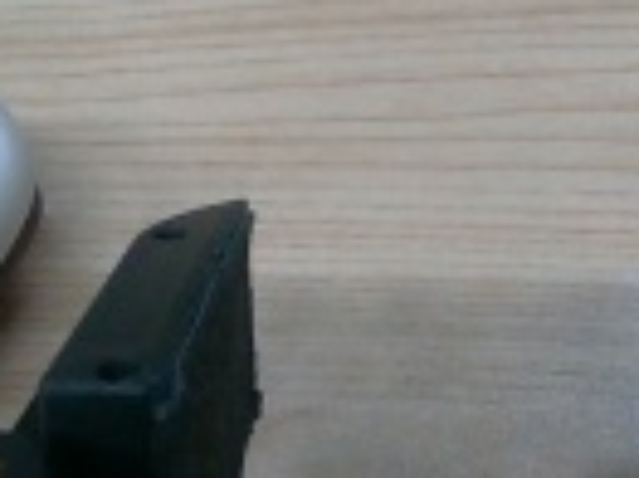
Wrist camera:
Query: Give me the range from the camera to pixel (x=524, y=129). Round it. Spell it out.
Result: Fifteen centimetres
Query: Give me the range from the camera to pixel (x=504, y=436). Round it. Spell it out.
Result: Twelve centimetres
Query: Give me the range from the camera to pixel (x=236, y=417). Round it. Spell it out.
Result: Nine centimetres
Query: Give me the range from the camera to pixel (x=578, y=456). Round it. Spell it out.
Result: Twelve centimetres
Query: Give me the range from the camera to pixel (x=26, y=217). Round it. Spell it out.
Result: Thirteen centimetres
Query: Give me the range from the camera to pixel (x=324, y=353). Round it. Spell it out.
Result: Thirteen centimetres
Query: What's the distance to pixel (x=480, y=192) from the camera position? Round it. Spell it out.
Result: Fourteen centimetres
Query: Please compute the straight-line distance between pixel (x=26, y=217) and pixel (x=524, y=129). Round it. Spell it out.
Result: Seven centimetres
